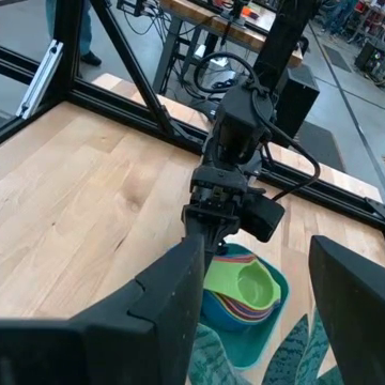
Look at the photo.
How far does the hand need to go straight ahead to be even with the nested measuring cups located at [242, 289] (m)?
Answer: 0.231 meters
